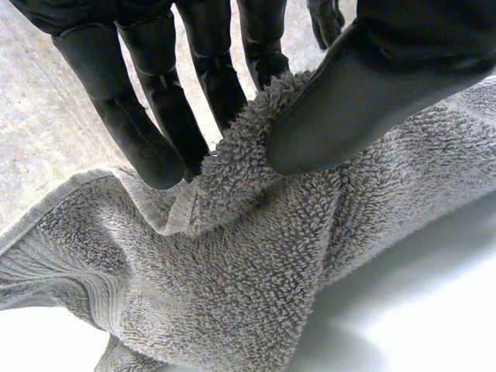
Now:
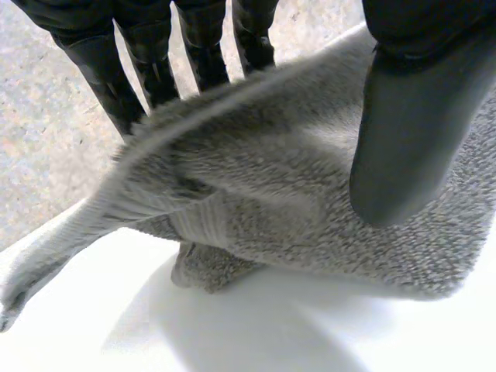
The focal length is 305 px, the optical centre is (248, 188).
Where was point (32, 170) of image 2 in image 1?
out of view
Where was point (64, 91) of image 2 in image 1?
[12, 173]
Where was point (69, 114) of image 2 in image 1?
[18, 193]
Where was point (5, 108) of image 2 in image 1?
out of view
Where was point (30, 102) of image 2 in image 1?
out of view
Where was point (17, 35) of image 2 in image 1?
out of view
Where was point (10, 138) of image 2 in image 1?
out of view
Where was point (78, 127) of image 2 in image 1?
[28, 205]
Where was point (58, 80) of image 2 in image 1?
[6, 162]
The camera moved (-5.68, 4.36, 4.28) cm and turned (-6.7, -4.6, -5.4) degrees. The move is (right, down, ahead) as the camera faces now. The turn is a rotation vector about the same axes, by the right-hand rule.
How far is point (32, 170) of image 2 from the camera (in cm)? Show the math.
In image 1: out of view, so can't triangulate
Depth ≈ 58.4 cm
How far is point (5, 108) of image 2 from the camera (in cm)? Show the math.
In image 1: out of view, so can't triangulate
Depth ≈ 54.8 cm
